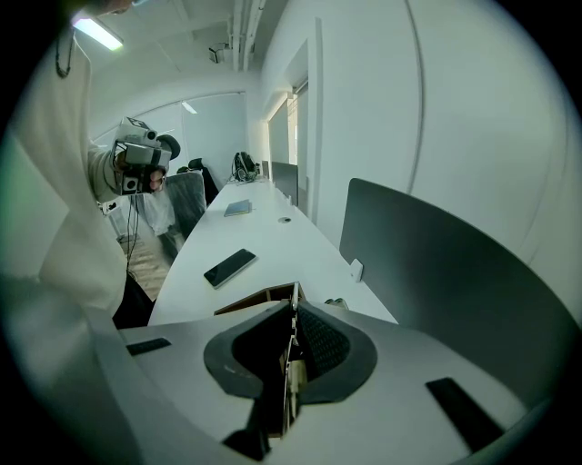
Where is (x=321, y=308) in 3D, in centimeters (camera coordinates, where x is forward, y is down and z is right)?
(9.4, 5.7, 2.1)

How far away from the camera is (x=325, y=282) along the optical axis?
1.161ft

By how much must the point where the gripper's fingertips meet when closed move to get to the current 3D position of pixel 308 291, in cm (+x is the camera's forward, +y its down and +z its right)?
(22.5, 9.8, 4.7)

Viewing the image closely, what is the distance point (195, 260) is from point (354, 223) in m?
0.534

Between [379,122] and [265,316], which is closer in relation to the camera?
[265,316]

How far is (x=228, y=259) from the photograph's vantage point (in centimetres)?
43.3

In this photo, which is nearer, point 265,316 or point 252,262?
point 265,316

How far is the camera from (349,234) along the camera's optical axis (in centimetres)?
35.8

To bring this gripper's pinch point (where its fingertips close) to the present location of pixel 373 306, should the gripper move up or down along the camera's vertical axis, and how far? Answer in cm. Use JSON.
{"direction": "down", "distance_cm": 12.5}

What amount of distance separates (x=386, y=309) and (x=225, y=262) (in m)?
0.475

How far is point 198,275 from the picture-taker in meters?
0.375

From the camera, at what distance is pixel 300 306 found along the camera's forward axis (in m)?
0.099

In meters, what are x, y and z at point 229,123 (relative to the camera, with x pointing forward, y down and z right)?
(1.992, -2.017, -1.160)

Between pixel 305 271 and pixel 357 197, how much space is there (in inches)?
9.74

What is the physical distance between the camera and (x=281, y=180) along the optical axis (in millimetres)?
1026

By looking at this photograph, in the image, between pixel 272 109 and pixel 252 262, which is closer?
pixel 252 262

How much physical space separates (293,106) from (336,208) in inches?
53.11

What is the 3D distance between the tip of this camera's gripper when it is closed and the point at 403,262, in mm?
236

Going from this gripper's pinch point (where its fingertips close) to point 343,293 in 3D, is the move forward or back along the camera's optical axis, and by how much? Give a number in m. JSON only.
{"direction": "forward", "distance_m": 0.213}

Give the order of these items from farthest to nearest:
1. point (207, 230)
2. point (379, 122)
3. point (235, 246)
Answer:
point (207, 230), point (235, 246), point (379, 122)

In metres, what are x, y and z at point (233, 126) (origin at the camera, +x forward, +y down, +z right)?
(2.042, -1.957, -1.098)

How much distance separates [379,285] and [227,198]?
1.186 m

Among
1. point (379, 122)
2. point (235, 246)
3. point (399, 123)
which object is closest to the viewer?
point (399, 123)

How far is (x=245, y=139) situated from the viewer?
2220 mm

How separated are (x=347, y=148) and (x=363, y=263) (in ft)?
1.329

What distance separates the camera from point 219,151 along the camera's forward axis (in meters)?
2.165

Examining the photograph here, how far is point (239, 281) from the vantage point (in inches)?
14.33
